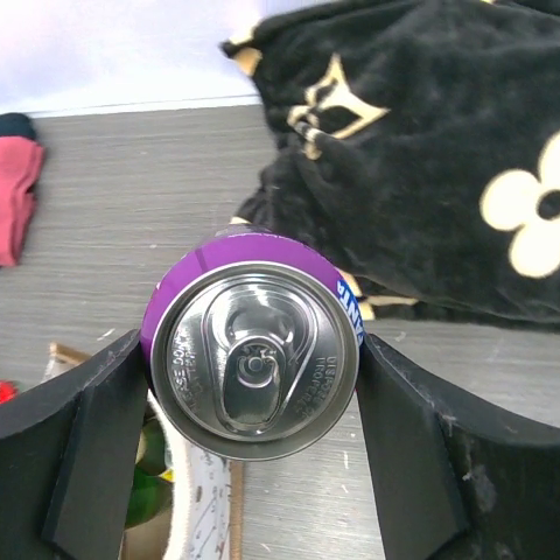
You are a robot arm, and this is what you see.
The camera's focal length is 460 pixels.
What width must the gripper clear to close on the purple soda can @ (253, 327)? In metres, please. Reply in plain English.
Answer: For the purple soda can @ (253, 327), the width is 0.060 metres.
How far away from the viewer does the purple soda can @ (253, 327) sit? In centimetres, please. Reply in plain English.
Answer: From the lens, the purple soda can @ (253, 327) is about 11.8 centimetres away.
